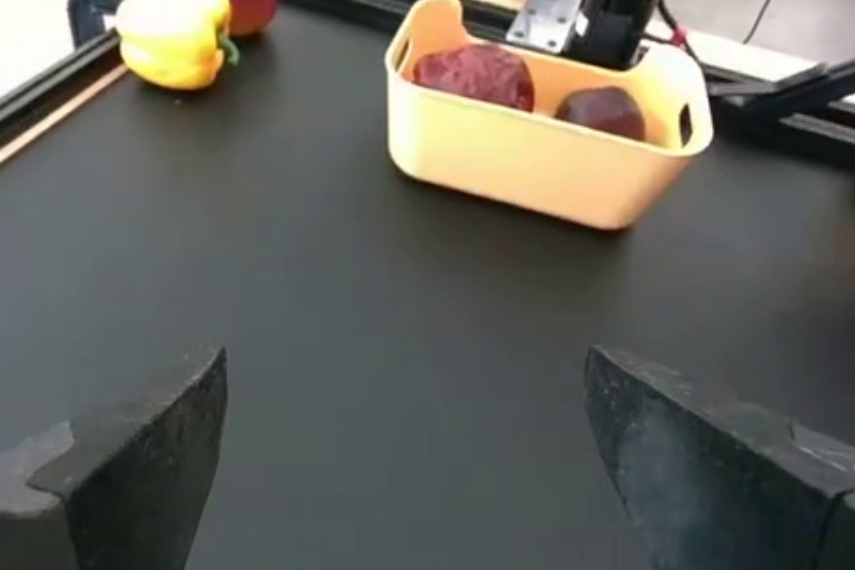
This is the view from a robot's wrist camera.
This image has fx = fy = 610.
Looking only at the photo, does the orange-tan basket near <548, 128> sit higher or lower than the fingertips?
Higher
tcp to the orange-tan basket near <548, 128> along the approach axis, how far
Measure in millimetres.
275 millimetres
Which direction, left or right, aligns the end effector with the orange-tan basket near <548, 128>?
Right
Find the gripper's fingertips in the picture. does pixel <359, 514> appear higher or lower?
Lower
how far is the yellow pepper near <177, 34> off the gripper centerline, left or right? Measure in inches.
5.5 inches left
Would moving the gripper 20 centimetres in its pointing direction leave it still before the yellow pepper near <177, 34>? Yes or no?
Yes
